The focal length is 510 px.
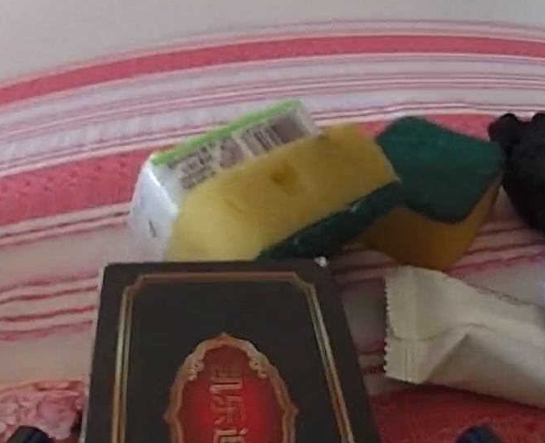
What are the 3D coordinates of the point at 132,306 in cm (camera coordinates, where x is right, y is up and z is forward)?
(-3.2, -1.9, 11.2)

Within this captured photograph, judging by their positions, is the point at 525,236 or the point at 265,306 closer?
the point at 265,306

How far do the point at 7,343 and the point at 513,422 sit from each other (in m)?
0.190

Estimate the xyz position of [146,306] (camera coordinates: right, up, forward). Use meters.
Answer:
(-0.029, -0.019, 0.113)

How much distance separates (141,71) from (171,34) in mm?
71

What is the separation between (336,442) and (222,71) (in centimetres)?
33.0

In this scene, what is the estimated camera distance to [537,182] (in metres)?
0.184

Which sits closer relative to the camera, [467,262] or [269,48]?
[467,262]

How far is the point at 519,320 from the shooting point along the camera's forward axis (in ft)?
0.453

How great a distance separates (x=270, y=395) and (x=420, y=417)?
0.070 meters

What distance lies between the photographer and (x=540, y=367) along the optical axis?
5.06 inches

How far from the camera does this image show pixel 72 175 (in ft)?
0.889

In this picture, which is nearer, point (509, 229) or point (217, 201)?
point (217, 201)

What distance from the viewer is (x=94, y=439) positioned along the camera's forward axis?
8.5 cm

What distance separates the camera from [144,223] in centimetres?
16.6

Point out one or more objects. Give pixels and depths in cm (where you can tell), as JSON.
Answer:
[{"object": "white packet", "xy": [472, 344], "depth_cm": 12.9}, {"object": "tissue pack", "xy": [217, 164], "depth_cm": 15.7}, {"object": "pink card", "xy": [20, 419]}]

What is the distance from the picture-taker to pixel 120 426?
0.290 ft

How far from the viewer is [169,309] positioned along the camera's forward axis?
113mm
